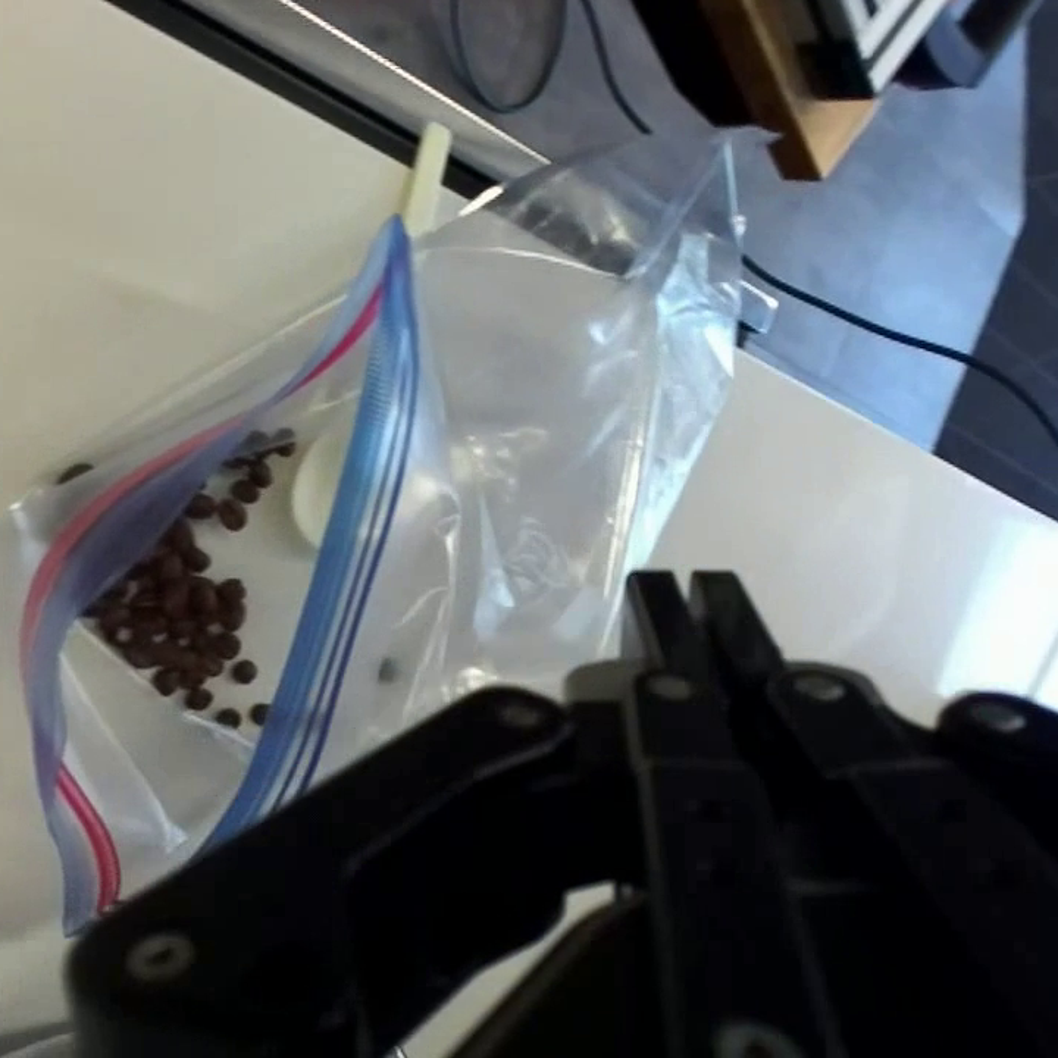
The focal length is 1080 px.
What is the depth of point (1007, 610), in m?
0.748
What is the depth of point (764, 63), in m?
0.591
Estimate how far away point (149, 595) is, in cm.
33.9
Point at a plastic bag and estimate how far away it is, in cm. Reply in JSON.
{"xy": [515, 362], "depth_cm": 35.6}
